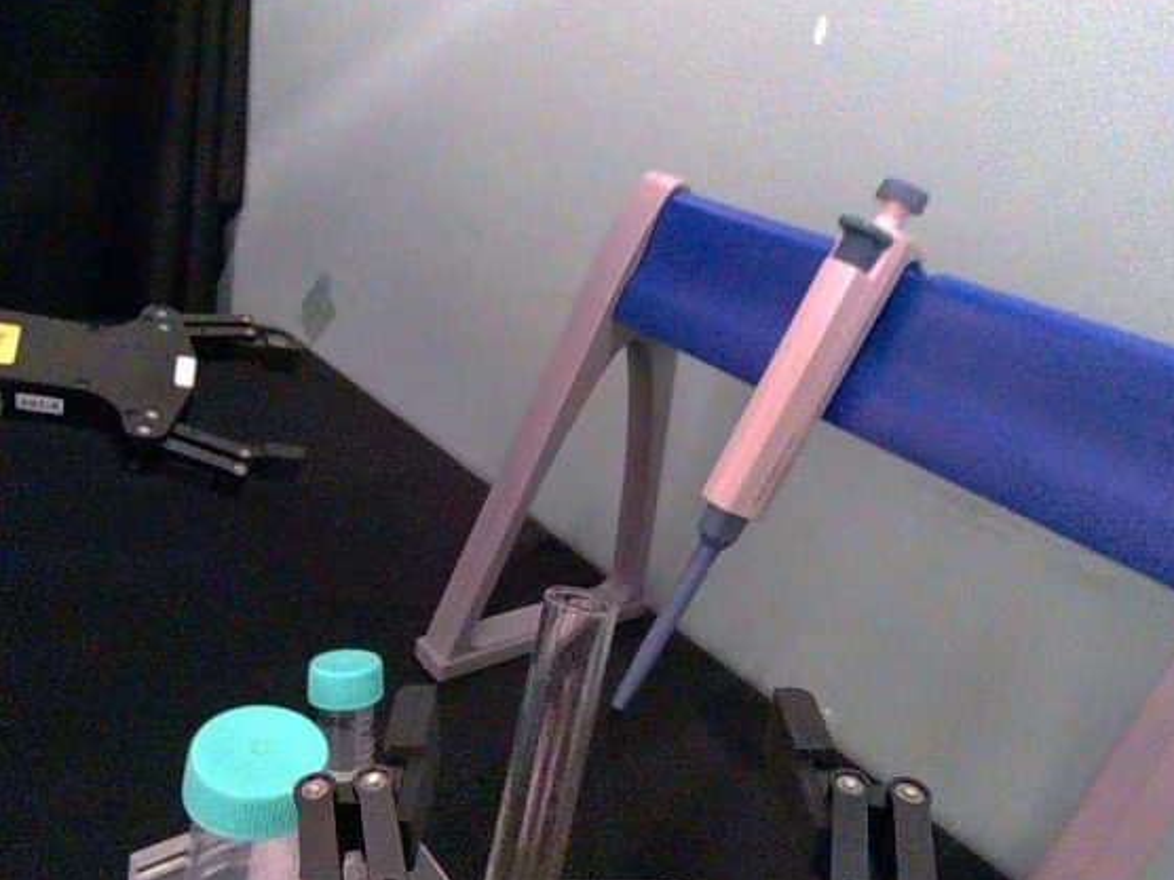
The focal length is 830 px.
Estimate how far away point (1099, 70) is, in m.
0.353
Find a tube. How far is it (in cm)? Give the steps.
Location: (547, 754)
Opposite edges: (514, 740), (587, 755)
Size in pixels = √((587 − 514)² + (755 − 740)²) = 75 px
Real size ≈ 1.8 cm
Depth = focal length × real size / size in pixels = 830 × 1.8 / 75 = 19.9 cm
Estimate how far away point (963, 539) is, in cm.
41.6
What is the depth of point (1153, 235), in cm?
34.6
